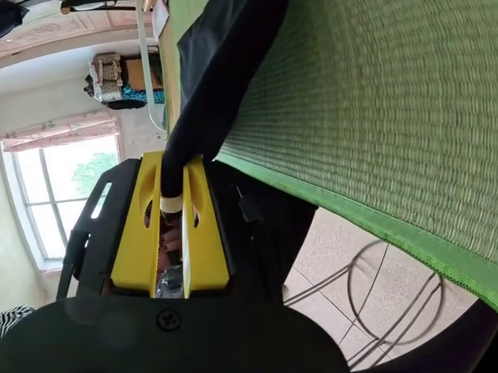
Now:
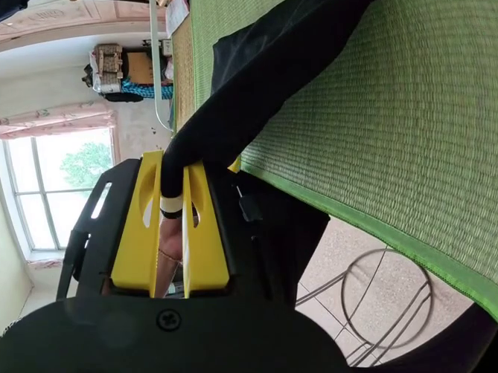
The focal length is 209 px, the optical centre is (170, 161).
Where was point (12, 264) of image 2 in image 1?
[25, 273]
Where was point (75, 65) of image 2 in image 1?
[76, 76]
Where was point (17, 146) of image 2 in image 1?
[26, 157]
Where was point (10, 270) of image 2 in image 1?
[23, 279]
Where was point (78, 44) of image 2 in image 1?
[77, 56]
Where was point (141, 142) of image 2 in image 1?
[146, 147]
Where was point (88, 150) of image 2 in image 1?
[99, 159]
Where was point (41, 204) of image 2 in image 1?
[52, 214]
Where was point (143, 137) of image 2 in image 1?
[148, 142]
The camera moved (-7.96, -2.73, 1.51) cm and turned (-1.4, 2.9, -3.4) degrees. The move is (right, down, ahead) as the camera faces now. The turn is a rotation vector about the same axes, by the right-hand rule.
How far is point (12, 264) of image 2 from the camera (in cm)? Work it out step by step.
Same point in image 1: (25, 273)
Lens distortion: too large to triangulate
Depth by eye ≈ 333.9 cm
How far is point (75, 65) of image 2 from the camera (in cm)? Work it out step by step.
Same point in image 1: (76, 76)
Lens distortion: too large to triangulate
Depth by eye ≈ 298.7 cm
